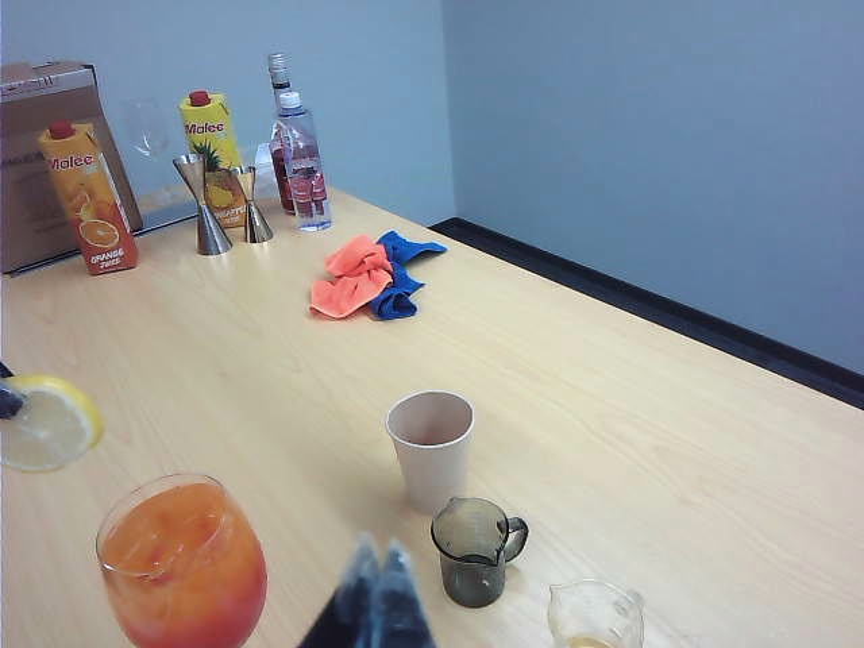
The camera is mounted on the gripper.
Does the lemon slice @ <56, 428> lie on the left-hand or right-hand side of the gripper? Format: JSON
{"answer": "left"}

